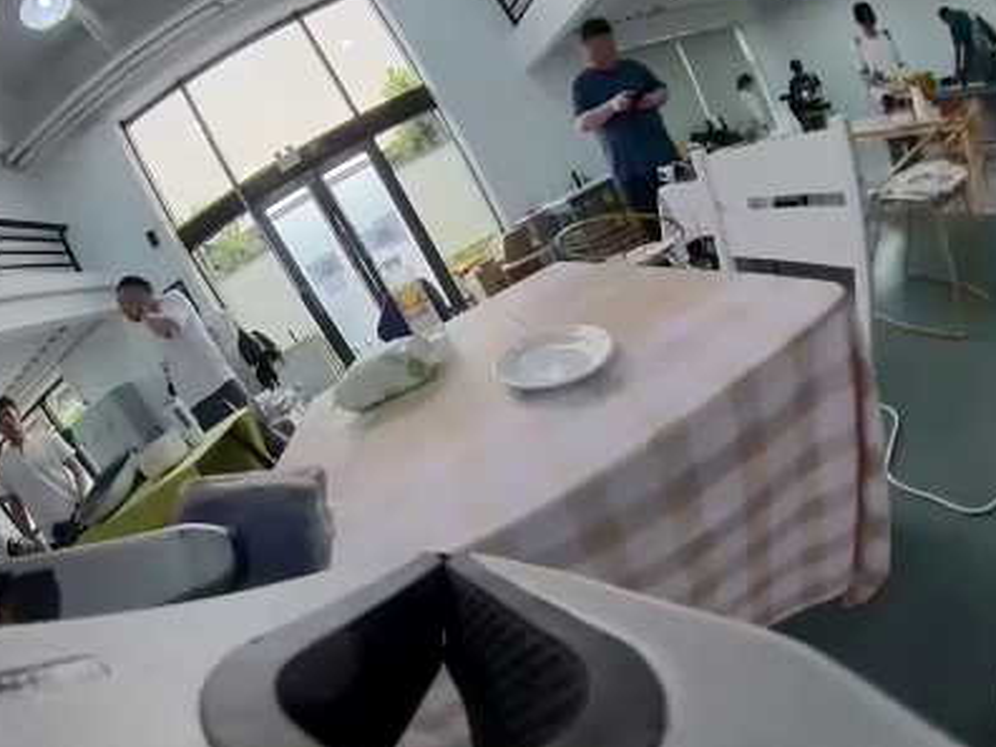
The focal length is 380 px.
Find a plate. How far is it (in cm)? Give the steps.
Position in the image: (554, 358)
Edges: (499, 377), (612, 340)
Apparent size = √((612 − 499)² + (377 − 340)²) = 119 px
Physical size ≈ 13.3 cm
Depth = focal length × physical size / apparent size = 380 × 13.3 / 119 = 42.5 cm
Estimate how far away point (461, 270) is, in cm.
407.4
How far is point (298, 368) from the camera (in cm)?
399.0
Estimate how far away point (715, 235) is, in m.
0.73
